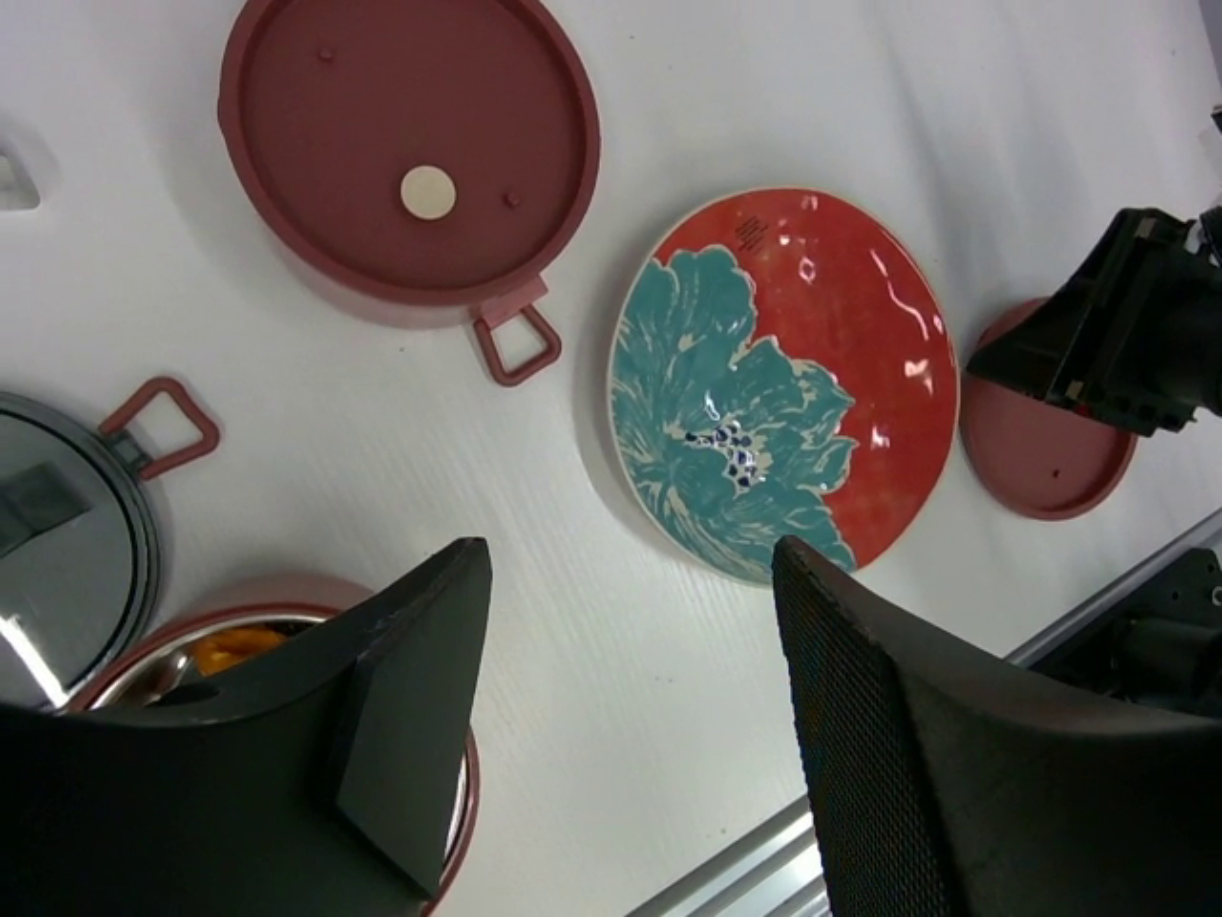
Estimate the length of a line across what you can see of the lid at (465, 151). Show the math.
Real size ~ 14.2 cm
Edges: (230, 151), (598, 151)
Size in the image = 598 - 230 = 368 px
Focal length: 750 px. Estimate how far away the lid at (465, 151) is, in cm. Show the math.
Depth = focal length * real size / size in the image = 750 * 14.2 / 368 = 28.9 cm
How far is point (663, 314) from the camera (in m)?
0.382
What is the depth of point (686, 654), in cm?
40.8
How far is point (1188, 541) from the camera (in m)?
0.538
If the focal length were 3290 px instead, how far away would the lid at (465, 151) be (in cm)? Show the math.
Depth = focal length * real size / size in the image = 3290 * 14.2 / 368 = 127.0 cm
